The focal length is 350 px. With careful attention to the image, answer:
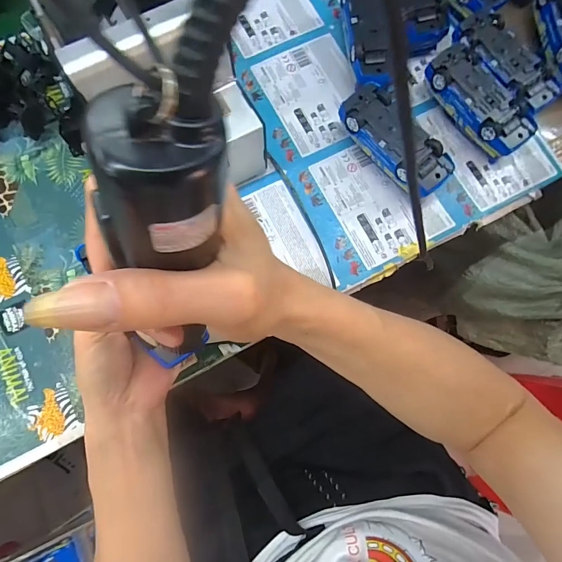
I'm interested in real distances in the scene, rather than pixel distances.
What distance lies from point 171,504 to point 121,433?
0.076 meters

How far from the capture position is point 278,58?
16.52 inches

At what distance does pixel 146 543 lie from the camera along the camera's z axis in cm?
27.7

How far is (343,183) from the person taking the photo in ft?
1.272

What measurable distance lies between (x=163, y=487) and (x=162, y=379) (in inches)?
3.41

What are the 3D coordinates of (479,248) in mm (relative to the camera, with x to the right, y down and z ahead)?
(333, -55, 589)

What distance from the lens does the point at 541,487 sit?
0.736 ft

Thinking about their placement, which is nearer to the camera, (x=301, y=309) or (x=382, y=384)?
(x=301, y=309)

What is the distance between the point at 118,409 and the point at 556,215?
0.792m

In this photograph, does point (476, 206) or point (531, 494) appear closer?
point (531, 494)

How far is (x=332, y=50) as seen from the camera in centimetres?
42.5

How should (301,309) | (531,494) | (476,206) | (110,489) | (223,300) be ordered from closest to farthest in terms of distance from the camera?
(223,300) < (301,309) < (531,494) < (110,489) < (476,206)

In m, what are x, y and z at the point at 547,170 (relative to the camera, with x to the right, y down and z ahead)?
(0.306, -0.127, 0.402)

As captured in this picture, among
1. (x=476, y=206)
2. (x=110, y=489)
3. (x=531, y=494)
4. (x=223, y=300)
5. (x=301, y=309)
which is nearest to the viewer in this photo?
(x=223, y=300)

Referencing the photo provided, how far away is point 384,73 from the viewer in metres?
0.380

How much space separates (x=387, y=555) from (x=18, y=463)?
0.352 metres

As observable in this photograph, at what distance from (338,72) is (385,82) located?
0.222 feet

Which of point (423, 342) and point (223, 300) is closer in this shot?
point (223, 300)

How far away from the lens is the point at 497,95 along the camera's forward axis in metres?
0.373

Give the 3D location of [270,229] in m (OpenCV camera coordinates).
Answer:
(-0.012, -0.055, 0.375)

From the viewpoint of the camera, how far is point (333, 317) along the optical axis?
0.688 feet

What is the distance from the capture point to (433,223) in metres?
0.378

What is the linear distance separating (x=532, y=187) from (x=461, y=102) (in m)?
0.128
